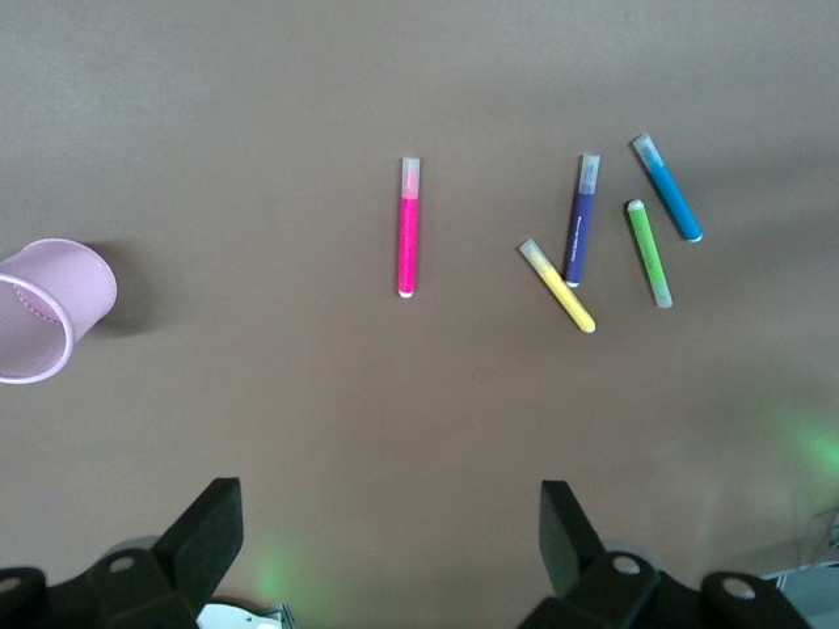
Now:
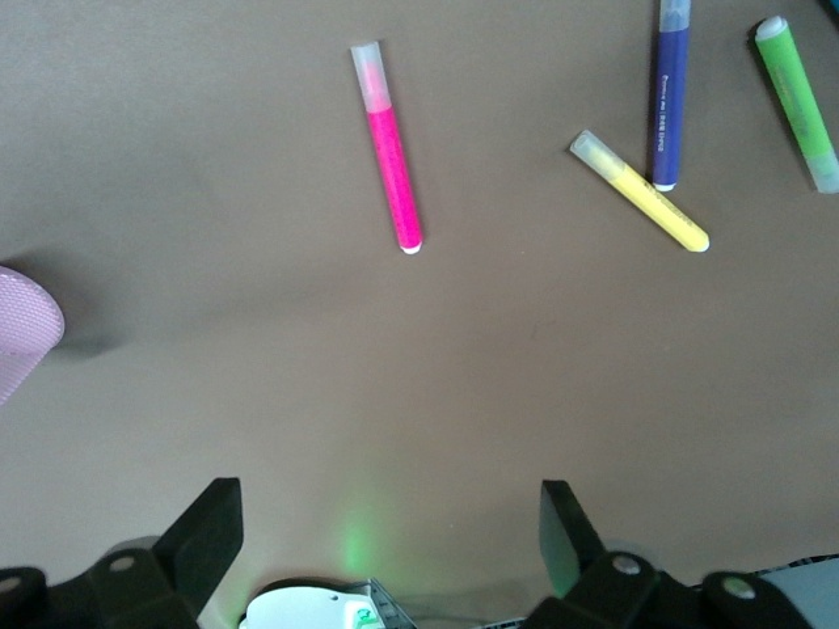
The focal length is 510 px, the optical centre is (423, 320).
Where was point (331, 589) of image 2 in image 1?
[246, 610]
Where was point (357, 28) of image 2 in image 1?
[408, 147]
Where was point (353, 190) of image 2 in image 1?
[376, 246]
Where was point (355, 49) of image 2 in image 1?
[406, 159]
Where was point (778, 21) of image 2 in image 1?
[639, 202]
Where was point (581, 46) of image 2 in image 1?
[535, 190]
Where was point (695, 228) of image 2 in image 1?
[587, 316]
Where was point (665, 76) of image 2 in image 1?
[579, 217]
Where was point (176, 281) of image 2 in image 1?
[222, 285]
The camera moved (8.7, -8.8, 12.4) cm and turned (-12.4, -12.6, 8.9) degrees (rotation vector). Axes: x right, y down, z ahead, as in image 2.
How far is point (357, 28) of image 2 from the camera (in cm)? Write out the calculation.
In image 1: (408, 147)
Lens distortion: small
Corrected for the turn = (408, 147) rotated by (12.4, 12.6, -8.9) degrees = (486, 5)
Parallax in x = 486 − 357 = 129 px
Pixels from centre = 486 − 423 = 63 px
Depth = (focal length × move right − pixels from centre × move ahead) / parallax = (510 × 8.7 − 63 × 12.4) / 129 = (4437 − 781.2) / 129 = 3655.8 / 129 = 28.3 cm
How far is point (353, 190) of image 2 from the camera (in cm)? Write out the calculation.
In image 1: (376, 246)
Lens distortion: small
Corrected for the turn = (376, 246) rotated by (12.4, 12.6, -8.9) degrees = (469, 127)
Parallax in x = 469 − 353 = 116 px
Pixels from centre = 469 − 423 = 46 px
Depth = (focal length × move right − pixels from centre × move ahead) / parallax = (510 × 8.7 − 46 × 12.4) / 116 = (4437 − 570.4) / 116 = 3866.6 / 116 = 33.3 cm
